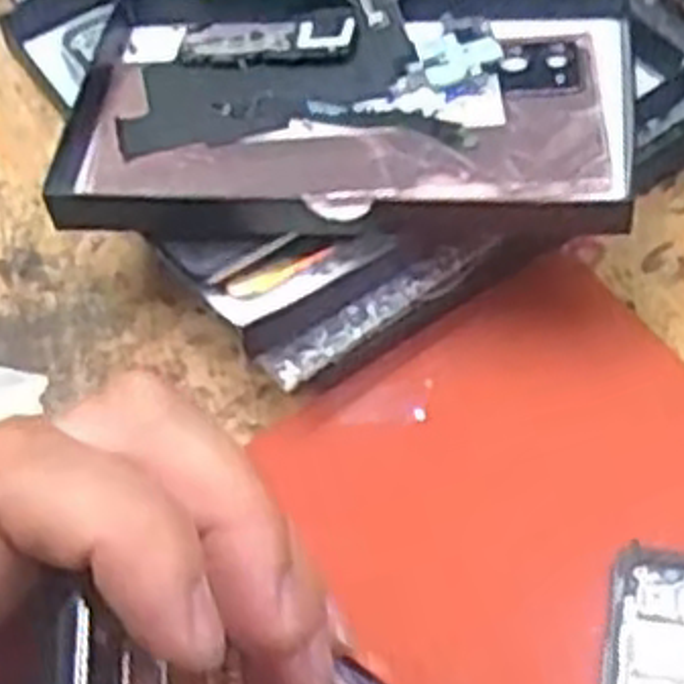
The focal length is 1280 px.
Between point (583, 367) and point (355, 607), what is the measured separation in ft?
0.335

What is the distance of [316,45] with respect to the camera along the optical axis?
1.363 ft

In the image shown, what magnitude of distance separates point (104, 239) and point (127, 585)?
10.07 inches

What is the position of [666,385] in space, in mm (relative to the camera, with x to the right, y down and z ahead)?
(103, 14, 397)

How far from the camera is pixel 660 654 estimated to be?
0.345 metres

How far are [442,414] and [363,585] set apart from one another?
0.057 meters

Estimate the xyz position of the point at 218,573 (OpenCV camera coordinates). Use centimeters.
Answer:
(-2.0, 3.8, 21.7)

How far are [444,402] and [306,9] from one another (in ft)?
0.461

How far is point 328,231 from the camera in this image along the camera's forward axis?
0.383 metres

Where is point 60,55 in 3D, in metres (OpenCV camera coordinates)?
(-0.103, -0.105, 0.473)

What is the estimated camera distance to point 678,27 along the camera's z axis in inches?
16.95

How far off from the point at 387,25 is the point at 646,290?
12.2cm

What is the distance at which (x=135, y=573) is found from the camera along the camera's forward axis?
0.625ft

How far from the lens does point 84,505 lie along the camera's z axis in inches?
7.66

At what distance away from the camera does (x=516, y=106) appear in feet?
1.301

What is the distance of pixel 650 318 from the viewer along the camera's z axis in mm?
409

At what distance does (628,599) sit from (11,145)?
26.4 cm

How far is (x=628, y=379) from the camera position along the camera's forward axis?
0.398m
